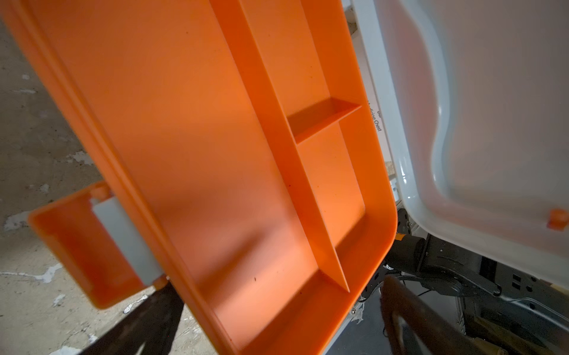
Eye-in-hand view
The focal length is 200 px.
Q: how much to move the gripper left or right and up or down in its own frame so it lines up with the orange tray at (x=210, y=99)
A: The gripper should go 3.5 centimetres left and 7.6 centimetres up.
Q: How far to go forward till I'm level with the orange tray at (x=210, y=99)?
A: Still 3.8 centimetres.
